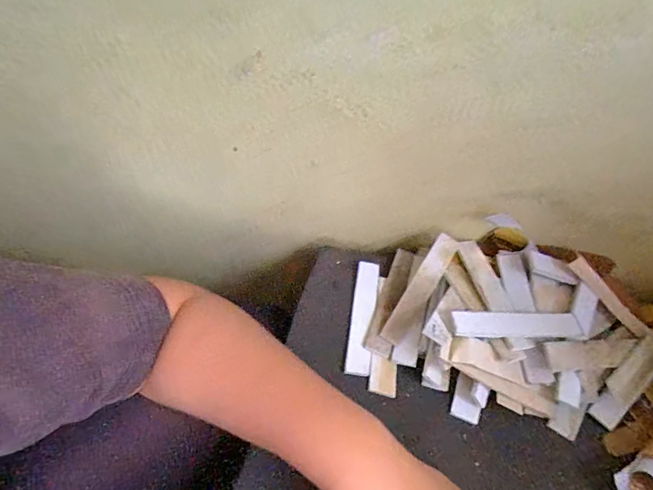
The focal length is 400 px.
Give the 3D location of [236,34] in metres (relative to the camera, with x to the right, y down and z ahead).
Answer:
(-0.058, -0.135, 0.260)

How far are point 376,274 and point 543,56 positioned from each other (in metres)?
0.217

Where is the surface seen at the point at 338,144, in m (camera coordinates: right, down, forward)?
(0.010, -0.081, 0.325)

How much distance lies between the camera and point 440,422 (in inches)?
12.46

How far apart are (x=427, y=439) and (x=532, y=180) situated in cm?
21.5

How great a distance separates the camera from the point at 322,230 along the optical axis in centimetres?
41.4

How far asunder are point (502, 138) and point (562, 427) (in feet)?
0.741

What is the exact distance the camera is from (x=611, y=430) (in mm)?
309

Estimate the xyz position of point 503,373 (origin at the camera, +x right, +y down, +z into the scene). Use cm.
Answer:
(13.7, 9.9, 30.9)

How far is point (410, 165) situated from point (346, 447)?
0.205 metres

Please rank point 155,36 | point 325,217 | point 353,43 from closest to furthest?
1. point 353,43
2. point 155,36
3. point 325,217

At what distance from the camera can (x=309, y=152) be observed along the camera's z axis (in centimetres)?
34.3

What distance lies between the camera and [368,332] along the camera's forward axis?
1.126 ft

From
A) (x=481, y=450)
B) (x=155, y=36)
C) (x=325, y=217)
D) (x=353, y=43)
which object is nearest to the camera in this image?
(x=353, y=43)

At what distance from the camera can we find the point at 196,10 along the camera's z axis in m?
0.240

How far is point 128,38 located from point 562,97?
0.973 feet

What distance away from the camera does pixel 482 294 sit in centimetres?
34.1

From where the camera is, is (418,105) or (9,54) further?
(9,54)

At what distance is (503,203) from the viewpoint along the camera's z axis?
0.326 m

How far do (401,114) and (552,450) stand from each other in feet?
0.907

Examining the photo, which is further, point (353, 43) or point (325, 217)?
point (325, 217)

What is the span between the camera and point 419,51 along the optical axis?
24.4cm

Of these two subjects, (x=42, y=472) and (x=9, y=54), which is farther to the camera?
(x=9, y=54)
